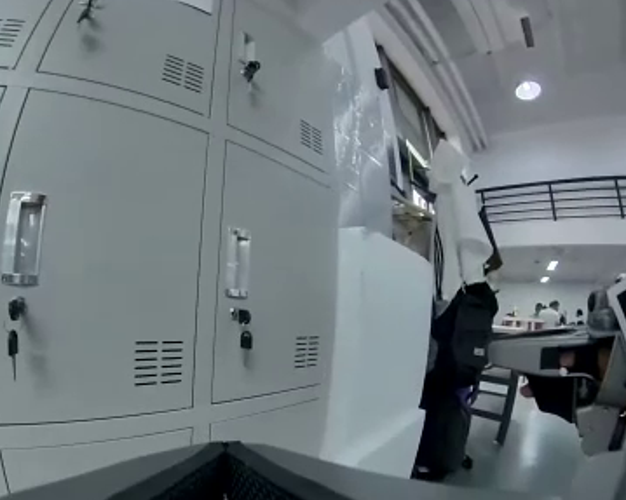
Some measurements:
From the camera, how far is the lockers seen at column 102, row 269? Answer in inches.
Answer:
9.5 inches
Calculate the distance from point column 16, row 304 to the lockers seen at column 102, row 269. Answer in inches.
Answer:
4.2 inches
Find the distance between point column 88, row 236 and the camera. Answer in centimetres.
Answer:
23.5 centimetres
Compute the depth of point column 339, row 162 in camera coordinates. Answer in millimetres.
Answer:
681 millimetres
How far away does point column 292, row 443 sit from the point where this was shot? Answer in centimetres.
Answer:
43.6 centimetres
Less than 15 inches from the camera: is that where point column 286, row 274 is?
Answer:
no
